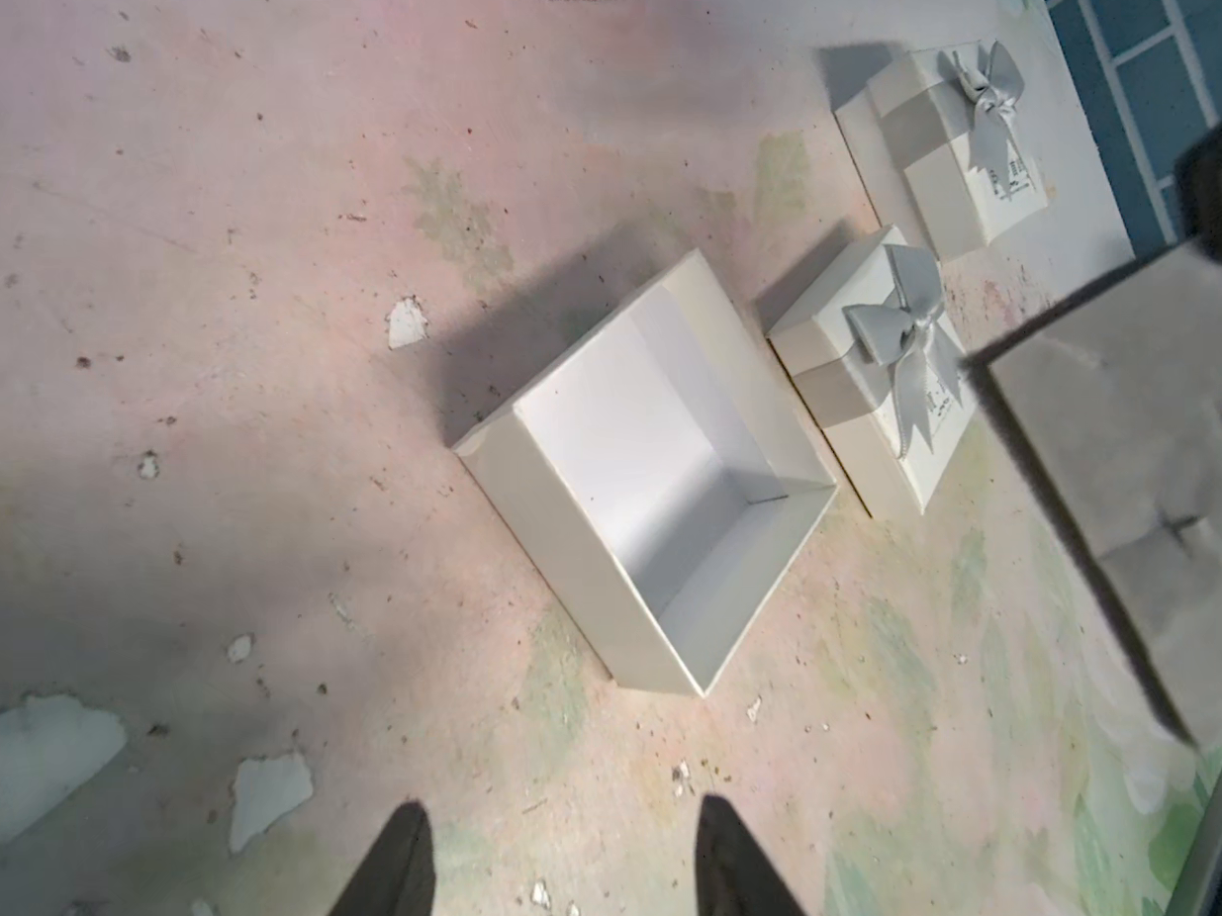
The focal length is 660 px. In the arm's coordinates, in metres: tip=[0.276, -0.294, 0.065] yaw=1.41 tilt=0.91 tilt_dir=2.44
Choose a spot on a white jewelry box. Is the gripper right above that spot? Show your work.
White jewelry box: at (662, 473)
Going straight down, the gripper lands at: (426, 758)
Offset right in the image ≈ 0.064 m
Offset up in the image ≈ 0.062 m
Image right, in the arm's axes = (cos(yaw), sin(yaw)) = (cos(1.41), sin(1.41)) = (0.160, 0.987)
Image up, in the arm's axes = (-sin(yaw), cos(yaw)) = (-0.987, 0.160)
Move = offset right · image right + offset up · image up = 0.064 · (0.160, 0.987) + 0.062 · (-0.987, 0.160) = (-0.051, 0.073) m
Goal = tip + move = (0.276, -0.294) + (-0.051, 0.073) = (0.225, -0.221) m
Length of the move = √((-0.051)² + 0.073²) = 0.089 m
Lined up (within 0.02 m)? 0.089 ≥ 0.02, so no
